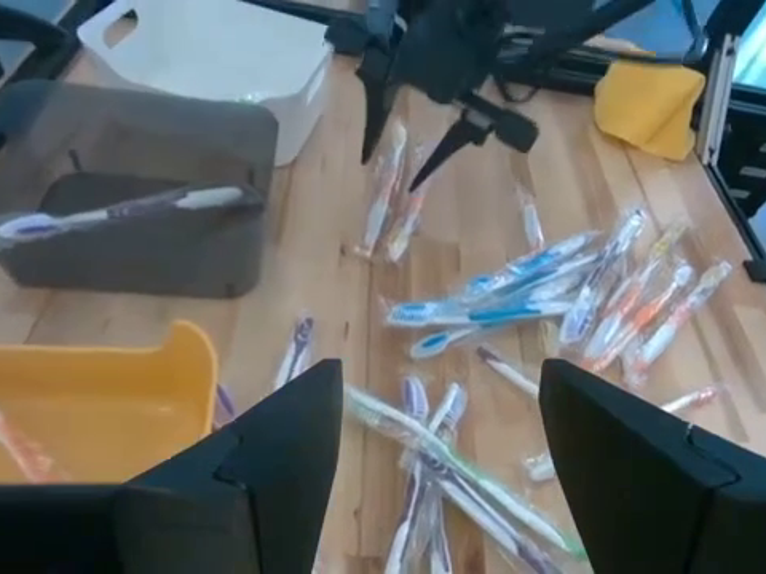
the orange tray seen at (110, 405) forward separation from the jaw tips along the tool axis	18 centimeters
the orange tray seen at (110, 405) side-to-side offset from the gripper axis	left 19 centimeters
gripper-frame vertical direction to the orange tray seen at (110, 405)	down
